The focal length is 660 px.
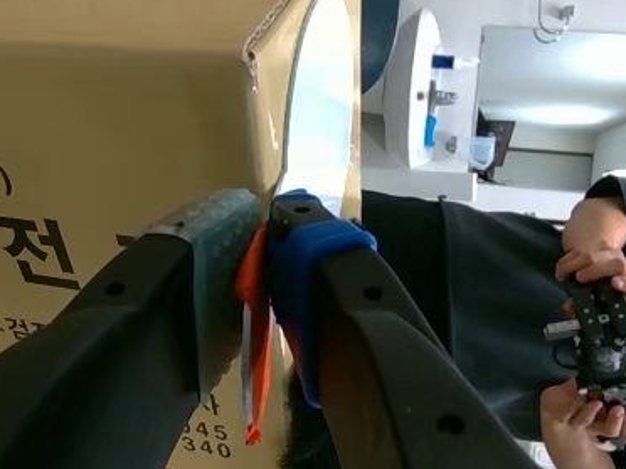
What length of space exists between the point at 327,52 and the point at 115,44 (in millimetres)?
54

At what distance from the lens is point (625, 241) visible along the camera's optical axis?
913 millimetres

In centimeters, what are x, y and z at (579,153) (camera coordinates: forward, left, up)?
(292.6, -120.4, 36.5)

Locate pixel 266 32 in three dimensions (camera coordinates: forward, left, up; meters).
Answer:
(0.111, 0.008, 0.034)

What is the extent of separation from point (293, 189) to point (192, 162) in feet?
0.075

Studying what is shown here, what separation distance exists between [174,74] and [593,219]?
0.910 meters

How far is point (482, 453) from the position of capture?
6.1 cm

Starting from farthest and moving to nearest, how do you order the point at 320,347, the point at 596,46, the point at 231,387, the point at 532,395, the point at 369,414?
the point at 596,46 > the point at 532,395 > the point at 231,387 > the point at 320,347 > the point at 369,414

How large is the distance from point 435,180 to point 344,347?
2293 mm

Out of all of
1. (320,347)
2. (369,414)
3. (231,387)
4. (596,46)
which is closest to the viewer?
(369,414)

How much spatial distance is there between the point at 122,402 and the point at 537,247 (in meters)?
0.929

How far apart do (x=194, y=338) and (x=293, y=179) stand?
4.5 centimetres

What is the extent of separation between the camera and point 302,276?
0.097 m

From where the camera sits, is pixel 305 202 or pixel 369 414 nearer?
pixel 369 414

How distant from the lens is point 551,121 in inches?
117.84

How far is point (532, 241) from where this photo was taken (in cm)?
94.9

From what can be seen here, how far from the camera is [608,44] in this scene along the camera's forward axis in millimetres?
2355

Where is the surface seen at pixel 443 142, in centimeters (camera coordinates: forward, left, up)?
(244.6, -48.8, 34.7)

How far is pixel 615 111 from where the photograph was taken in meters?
2.902

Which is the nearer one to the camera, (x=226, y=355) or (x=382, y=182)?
(x=226, y=355)

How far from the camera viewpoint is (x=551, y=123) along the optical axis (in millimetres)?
2991

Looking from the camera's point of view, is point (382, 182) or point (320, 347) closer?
point (320, 347)

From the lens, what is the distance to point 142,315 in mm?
80
